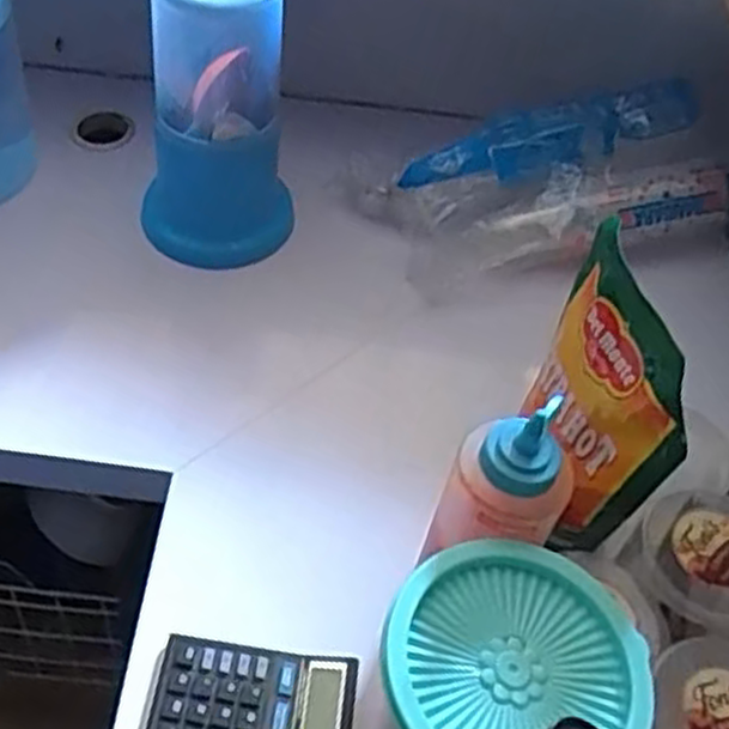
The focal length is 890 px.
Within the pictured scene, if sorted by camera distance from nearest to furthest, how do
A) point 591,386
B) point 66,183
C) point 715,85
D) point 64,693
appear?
point 591,386 < point 715,85 < point 66,183 < point 64,693

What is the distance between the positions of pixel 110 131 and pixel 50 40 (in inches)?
4.88

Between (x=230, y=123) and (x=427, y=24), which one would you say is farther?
(x=427, y=24)

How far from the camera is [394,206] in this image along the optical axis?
87.8cm

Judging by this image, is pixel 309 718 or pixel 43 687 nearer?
pixel 309 718

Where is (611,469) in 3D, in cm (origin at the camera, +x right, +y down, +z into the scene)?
(15.1, 6.4, 57.2)

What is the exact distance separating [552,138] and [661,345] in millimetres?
426

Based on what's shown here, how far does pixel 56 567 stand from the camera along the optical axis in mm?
1060

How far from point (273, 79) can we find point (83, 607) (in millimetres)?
684

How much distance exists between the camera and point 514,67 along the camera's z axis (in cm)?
100.4

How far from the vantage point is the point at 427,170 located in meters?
0.871

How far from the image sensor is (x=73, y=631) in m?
1.137

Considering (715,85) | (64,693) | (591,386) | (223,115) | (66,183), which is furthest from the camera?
(64,693)

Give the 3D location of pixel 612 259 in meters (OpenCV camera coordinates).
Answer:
(0.152, -0.066, 0.559)

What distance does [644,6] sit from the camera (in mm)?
796

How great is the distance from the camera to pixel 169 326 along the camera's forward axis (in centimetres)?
98.9

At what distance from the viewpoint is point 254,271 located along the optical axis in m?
0.956

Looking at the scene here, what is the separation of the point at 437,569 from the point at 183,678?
20.7 centimetres

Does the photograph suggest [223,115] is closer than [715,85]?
Yes

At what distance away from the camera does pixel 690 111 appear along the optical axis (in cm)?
92.6

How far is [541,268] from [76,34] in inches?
21.59

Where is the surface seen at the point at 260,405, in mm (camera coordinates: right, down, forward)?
(-108, 41, 923)

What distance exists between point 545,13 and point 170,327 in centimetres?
51.3
